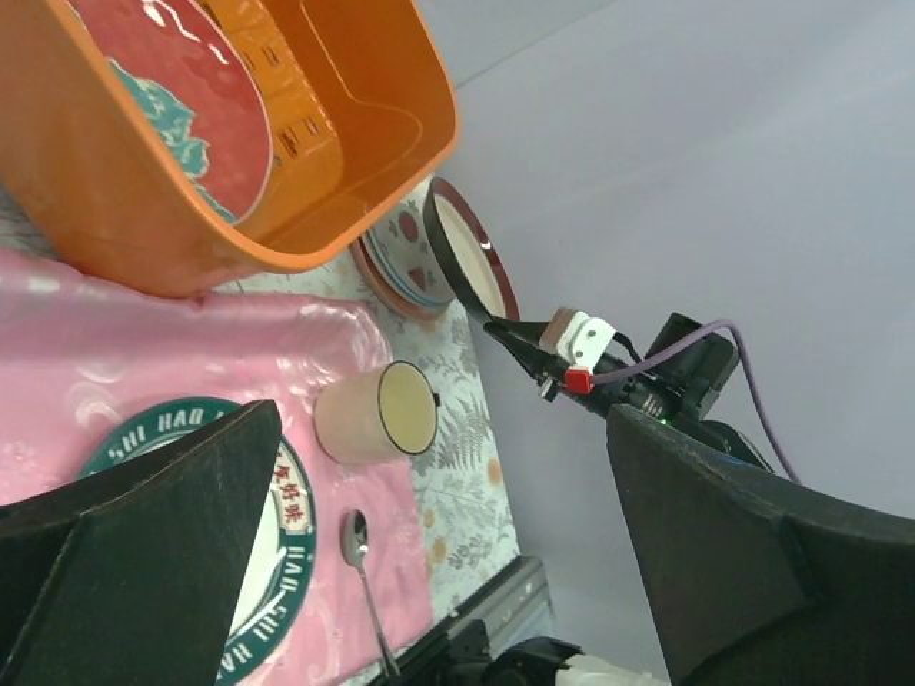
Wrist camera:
how far from the teal plate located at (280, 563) are the gripper tips right now
I need it in centimetres. Roughly is fine. Leave out the unit.
=> 36
